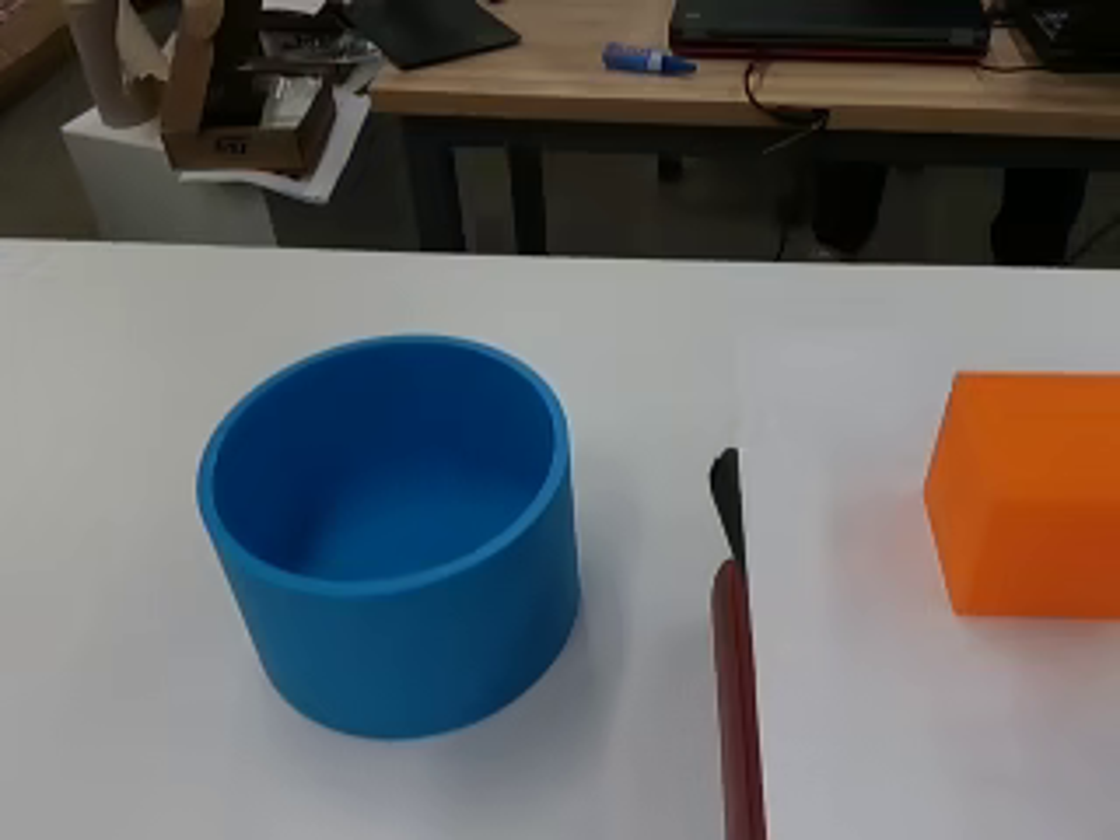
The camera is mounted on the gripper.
Question: camera to the cube at (1023, 495) distance pls
Report lengths in cm.
Answer: Roughly 28.0 centimetres

Question: camera to the bowl at (397, 533) distance pls
Report lengths in cm.
Answer: Roughly 57.1 centimetres

Question: Does the width of the bowl at (397, 533) exceed 8 centimetres? Return a boolean.
Answer: True

